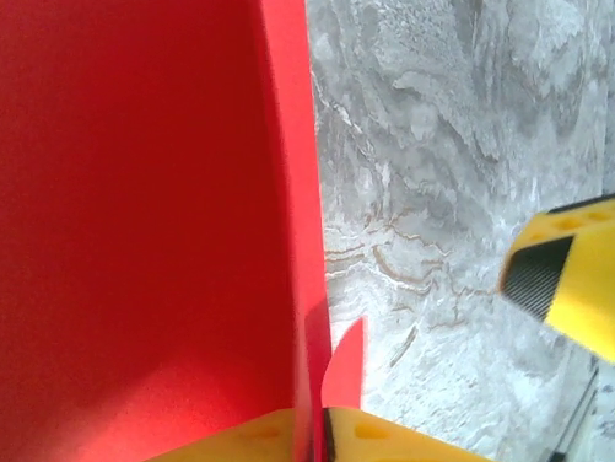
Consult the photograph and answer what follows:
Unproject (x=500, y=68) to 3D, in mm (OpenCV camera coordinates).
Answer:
(105, -89, 265)

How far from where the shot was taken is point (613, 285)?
156 millimetres

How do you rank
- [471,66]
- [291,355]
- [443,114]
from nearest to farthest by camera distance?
[291,355]
[443,114]
[471,66]

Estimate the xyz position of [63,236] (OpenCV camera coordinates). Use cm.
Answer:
(-4.5, 0.1, 8.9)

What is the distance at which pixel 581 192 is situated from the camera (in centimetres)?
45.7

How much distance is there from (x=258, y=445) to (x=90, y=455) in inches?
1.74

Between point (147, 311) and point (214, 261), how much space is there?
0.065ft

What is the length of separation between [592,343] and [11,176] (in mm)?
175

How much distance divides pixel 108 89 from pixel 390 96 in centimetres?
11.0

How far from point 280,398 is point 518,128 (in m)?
0.241

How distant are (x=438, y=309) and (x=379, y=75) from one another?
0.110 m

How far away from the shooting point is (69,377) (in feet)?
0.298

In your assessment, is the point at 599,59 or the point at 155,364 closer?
the point at 155,364

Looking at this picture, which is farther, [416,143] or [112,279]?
[416,143]

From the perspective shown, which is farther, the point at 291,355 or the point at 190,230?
the point at 291,355

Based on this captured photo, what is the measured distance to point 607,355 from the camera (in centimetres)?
16.5

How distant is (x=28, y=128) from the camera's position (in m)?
0.084

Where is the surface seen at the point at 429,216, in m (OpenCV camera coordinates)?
(0.052, -0.006, 0.208)

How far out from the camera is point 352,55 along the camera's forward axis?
0.158m

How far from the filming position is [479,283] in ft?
0.853

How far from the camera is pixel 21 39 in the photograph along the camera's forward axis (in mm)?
82

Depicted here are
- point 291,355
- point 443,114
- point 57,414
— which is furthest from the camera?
point 443,114

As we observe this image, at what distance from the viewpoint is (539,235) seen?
0.153 meters
